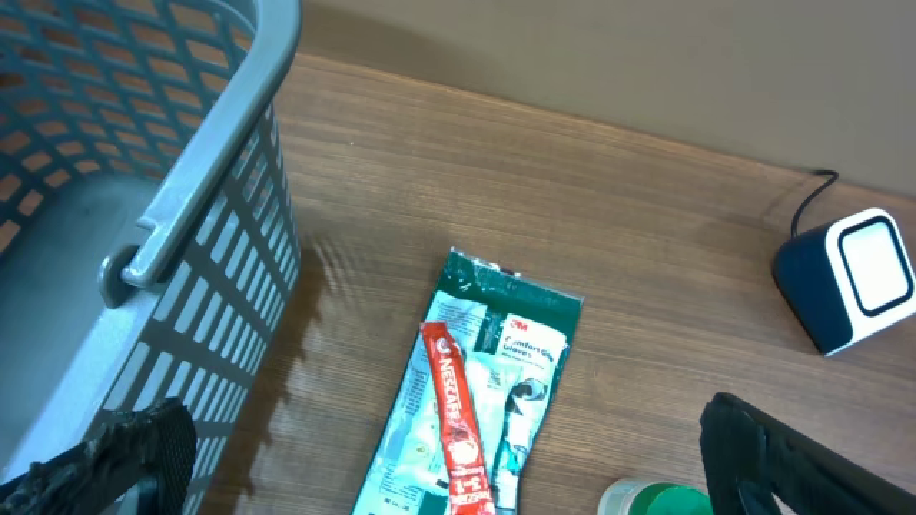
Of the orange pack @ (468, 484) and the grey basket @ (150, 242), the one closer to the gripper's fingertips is the grey basket.
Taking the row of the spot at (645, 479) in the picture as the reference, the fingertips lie above it.
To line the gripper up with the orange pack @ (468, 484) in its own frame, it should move 7 mm to the right and 232 mm down.
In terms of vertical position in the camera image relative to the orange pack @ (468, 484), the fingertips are further up.
